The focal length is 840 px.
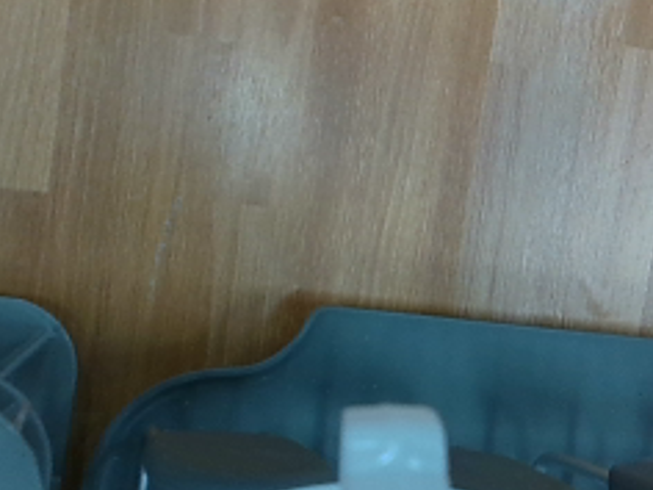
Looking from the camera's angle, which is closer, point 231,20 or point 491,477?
point 491,477

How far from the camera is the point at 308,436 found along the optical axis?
0.929 ft

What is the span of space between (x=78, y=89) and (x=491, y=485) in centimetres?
18.1

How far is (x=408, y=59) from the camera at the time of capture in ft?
0.99

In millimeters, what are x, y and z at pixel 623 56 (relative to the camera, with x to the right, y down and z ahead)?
(113, -71, 322)

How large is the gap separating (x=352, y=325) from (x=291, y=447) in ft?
0.28

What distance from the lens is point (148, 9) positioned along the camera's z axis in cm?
28.1

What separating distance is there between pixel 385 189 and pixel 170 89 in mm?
83

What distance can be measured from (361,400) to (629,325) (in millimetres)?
117

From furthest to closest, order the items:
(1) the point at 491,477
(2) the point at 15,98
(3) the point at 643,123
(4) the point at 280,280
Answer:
(3) the point at 643,123 > (4) the point at 280,280 > (2) the point at 15,98 > (1) the point at 491,477

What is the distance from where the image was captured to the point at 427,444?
0.316 ft

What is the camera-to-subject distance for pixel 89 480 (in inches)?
10.49

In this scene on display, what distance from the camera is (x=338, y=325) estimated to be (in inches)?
11.12

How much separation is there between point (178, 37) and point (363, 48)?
0.07 m

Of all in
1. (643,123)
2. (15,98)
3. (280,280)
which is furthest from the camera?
(643,123)

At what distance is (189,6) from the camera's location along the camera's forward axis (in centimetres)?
28.4

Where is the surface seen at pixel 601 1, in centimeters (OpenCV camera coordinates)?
(10.3, -9.1, 31.8)

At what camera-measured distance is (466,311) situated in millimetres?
316

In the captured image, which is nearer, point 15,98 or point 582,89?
point 15,98

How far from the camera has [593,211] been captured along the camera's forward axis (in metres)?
0.32

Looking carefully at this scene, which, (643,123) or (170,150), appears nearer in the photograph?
(170,150)

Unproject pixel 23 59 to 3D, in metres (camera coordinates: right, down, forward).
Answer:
(-0.098, -0.060, 0.274)
